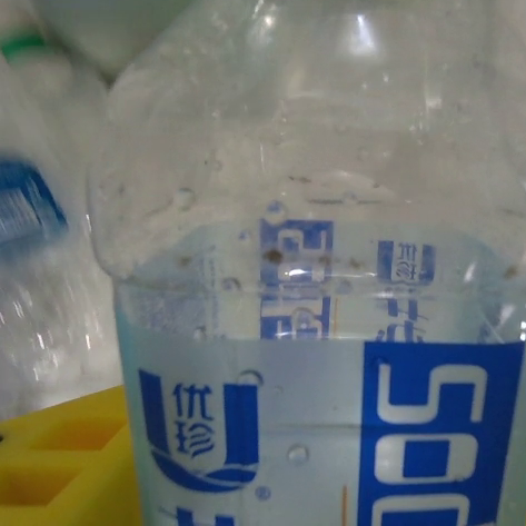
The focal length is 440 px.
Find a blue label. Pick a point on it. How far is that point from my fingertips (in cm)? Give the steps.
Where the fingertips would meet: pixel (332, 393), depth ≈ 9.5 cm
Blue label: pixel (16, 209), depth ≈ 23.4 cm
Forward = object depth − fingertip depth = 23.4 − 9.5 = 13.9 cm
Right of the fingertips ≈ -17.0 cm
Down from the fingertips ≈ -5.6 cm
Distance = √(forward² + right² + down²) = √(13.9² + (-17.0)² + (-5.6)²) = 22.7 cm
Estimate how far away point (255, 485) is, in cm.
3.5
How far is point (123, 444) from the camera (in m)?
0.063
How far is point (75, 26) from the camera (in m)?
0.234
